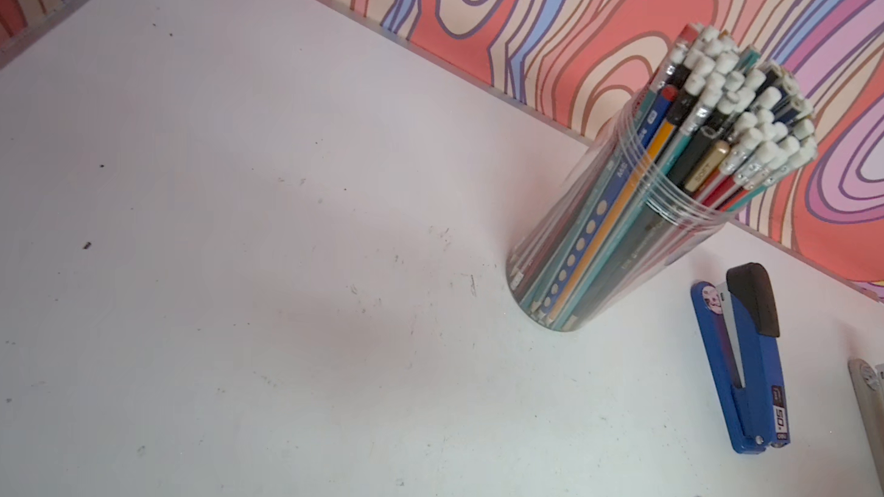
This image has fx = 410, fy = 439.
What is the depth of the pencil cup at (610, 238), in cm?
24.3
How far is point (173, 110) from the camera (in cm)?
26.8
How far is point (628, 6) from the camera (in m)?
0.366
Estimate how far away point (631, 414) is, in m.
0.313
